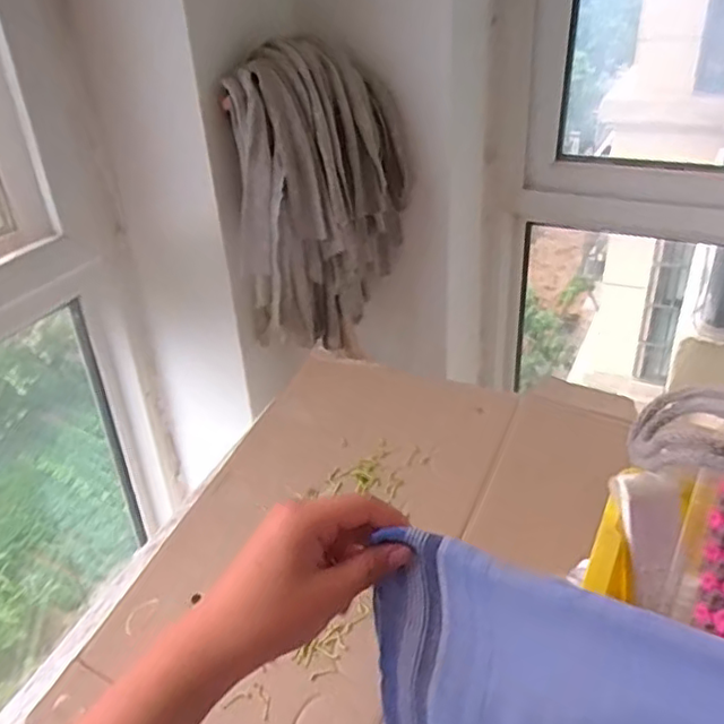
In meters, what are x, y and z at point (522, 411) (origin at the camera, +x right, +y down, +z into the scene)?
(0.162, 0.050, 0.694)

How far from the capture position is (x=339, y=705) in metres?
0.51

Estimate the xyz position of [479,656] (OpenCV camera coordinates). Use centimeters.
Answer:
(5.8, 14.6, 34.0)

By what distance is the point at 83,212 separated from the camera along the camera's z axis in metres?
0.94

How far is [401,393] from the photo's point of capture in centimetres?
74.1

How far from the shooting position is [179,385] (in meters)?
1.16

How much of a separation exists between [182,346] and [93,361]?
0.14 m

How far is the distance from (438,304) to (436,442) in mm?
444

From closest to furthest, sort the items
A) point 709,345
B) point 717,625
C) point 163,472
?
point 717,625, point 163,472, point 709,345

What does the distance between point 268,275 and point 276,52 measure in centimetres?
27.0

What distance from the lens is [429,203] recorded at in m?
1.01

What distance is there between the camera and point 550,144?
108.0 centimetres

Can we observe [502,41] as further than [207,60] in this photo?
Yes

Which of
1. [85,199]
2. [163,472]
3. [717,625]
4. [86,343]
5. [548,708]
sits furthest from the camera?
[163,472]

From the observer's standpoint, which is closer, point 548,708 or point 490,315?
point 548,708

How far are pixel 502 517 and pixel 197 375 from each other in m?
0.71

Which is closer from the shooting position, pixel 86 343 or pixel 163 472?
pixel 86 343

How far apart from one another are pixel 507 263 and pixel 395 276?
0.967 ft

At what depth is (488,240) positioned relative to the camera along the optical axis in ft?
3.98

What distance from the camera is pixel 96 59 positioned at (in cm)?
88.1

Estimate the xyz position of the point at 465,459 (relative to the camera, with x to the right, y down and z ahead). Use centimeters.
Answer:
(9.9, 9.3, 65.7)

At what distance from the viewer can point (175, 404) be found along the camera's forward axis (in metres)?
1.17

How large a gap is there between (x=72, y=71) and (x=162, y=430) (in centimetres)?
57.2
